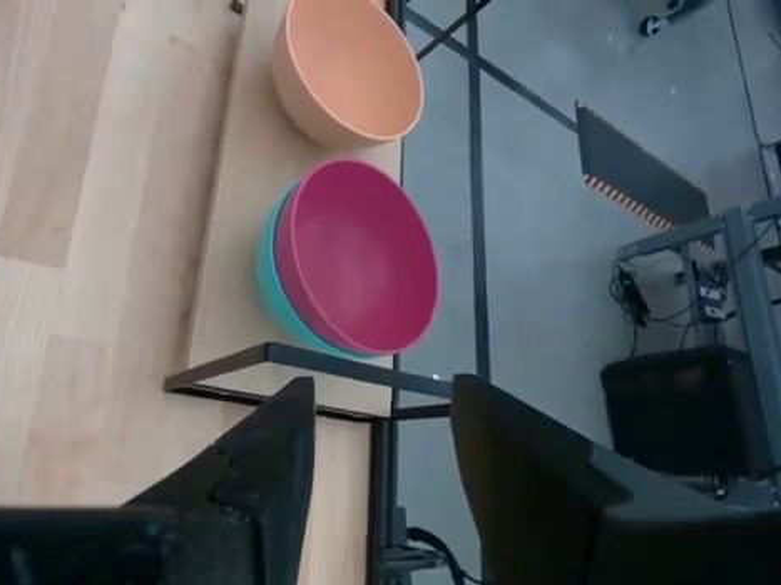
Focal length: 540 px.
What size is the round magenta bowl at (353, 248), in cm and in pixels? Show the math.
Real size ~ 14.8 cm
Edge pixels: (323, 163), (387, 354)
Size in pixels = sqrt((387 - 323)**2 + (354 - 163)**2) = 201 px
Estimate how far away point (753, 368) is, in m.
2.020
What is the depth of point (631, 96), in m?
3.194
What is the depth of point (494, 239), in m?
2.140
